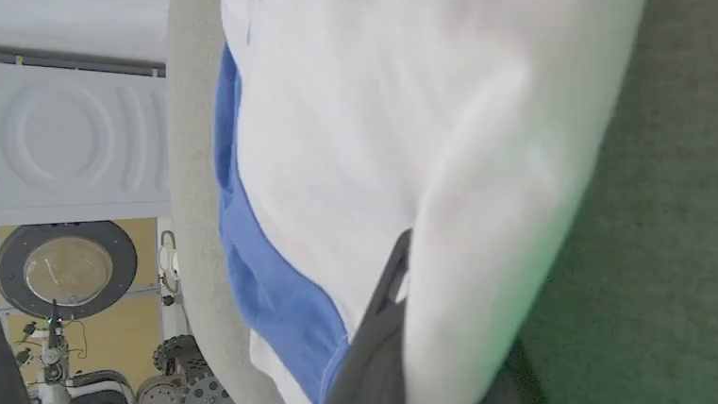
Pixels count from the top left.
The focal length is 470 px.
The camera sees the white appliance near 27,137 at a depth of one hundred twenty-three centimetres.
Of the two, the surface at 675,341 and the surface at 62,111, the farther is the surface at 62,111.
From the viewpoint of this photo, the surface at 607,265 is ten centimetres away.
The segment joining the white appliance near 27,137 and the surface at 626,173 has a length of one hundred forty-two centimetres.
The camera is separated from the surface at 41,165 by one hundred twenty-six centimetres.
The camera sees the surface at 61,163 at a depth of one hundred twenty-seven centimetres.
